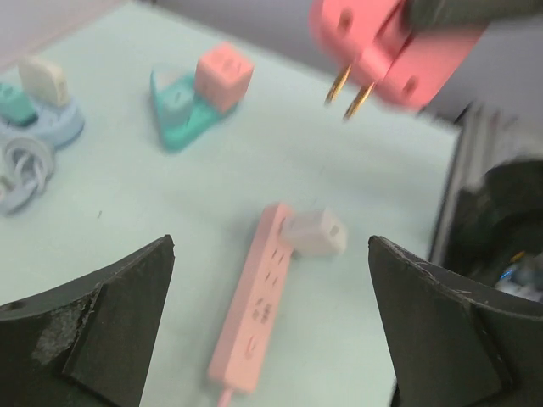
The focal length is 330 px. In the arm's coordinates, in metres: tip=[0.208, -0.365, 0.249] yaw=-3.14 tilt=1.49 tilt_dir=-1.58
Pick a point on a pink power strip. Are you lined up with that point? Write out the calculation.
Pink power strip: pixel (242, 345)
Going straight down, the gripper lands at: (250, 347)
Offset right in the picture ≈ -0.008 m
Offset up in the picture ≈ 0.001 m
Picture right, in the arm's axes = (cos(yaw), sin(yaw)) = (cos(-3.14), sin(-3.14)) = (-1.000, -0.002)
Picture up, in the arm's axes = (-sin(yaw), cos(yaw)) = (0.002, -1.000)
Move = offset right * picture right + offset up * picture up = -0.008 * (-1.000, -0.002) + 0.001 * (0.002, -1.000) = (0.008, -0.001) m
Goal = tip + move = (0.208, -0.365) + (0.008, -0.001) = (0.216, -0.366) m
Length of the move = sqrt(0.008^2 + (-0.001)^2) = 0.008 m
Lined up (within 0.02 m)? 0.008 < 0.02, so yes
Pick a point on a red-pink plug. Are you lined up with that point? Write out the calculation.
Red-pink plug: pixel (394, 64)
Going straight down, the gripper lands at: (250, 347)
Offset right in the picture ≈ 0.046 m
Offset up in the picture ≈ 0.057 m
Picture right, in the arm's axes = (cos(yaw), sin(yaw)) = (cos(-3.14), sin(-3.14)) = (-1.000, -0.002)
Picture up, in the arm's axes = (-sin(yaw), cos(yaw)) = (0.002, -1.000)
Move = offset right * picture right + offset up * picture up = 0.046 * (-1.000, -0.002) + 0.057 * (0.002, -1.000) = (-0.046, -0.057) m
Goal = tip + move = (0.208, -0.365) + (-0.046, -0.057) = (0.162, -0.422) m
Length of the move = sqrt((-0.046)^2 + (-0.057)^2) = 0.073 m
Lined up (within 0.02 m)? 0.073 >= 0.02, so no
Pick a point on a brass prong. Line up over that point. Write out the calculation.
Brass prong: pixel (365, 92)
Going straight down, the gripper lands at: (250, 347)
Offset right in the picture ≈ 0.039 m
Offset up in the picture ≈ 0.057 m
Picture right, in the arm's axes = (cos(yaw), sin(yaw)) = (cos(-3.14), sin(-3.14)) = (-1.000, -0.002)
Picture up, in the arm's axes = (-sin(yaw), cos(yaw)) = (0.002, -1.000)
Move = offset right * picture right + offset up * picture up = 0.039 * (-1.000, -0.002) + 0.057 * (0.002, -1.000) = (-0.039, -0.057) m
Goal = tip + move = (0.208, -0.365) + (-0.039, -0.057) = (0.169, -0.422) m
Length of the move = sqrt((-0.039)^2 + (-0.057)^2) = 0.069 m
Lined up to begin with (within 0.02 m)? 0.069 >= 0.02, so no
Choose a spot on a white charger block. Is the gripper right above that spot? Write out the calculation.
White charger block: pixel (316, 232)
Going straight down, the gripper lands at: (250, 347)
Offset right in the picture ≈ 0.064 m
Offset up in the picture ≈ 0.109 m
Picture right, in the arm's axes = (cos(yaw), sin(yaw)) = (cos(-3.14), sin(-3.14)) = (-1.000, -0.002)
Picture up, in the arm's axes = (-sin(yaw), cos(yaw)) = (0.002, -1.000)
Move = offset right * picture right + offset up * picture up = 0.064 * (-1.000, -0.002) + 0.109 * (0.002, -1.000) = (-0.064, -0.109) m
Goal = tip + move = (0.208, -0.365) + (-0.064, -0.109) = (0.144, -0.474) m
Length of the move = sqrt((-0.064)^2 + (-0.109)^2) = 0.126 m
Lined up (within 0.02 m)? 0.126 >= 0.02, so no
